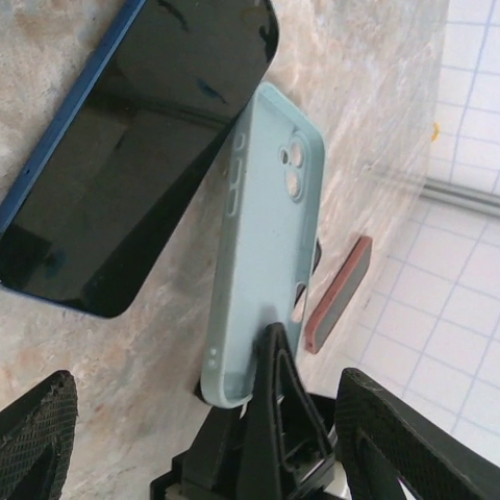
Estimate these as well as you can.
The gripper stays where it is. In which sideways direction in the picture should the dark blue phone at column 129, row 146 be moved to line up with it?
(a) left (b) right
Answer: (b)
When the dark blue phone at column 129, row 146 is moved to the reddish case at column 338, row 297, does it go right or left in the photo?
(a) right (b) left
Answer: (a)
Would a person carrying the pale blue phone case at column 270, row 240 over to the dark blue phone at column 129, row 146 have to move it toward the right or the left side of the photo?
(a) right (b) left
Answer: (b)
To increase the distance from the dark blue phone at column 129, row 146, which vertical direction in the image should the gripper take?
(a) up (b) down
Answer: (b)
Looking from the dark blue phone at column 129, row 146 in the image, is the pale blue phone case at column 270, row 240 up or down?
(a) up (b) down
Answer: (b)
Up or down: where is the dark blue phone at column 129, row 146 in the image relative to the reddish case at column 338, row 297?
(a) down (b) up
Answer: (b)
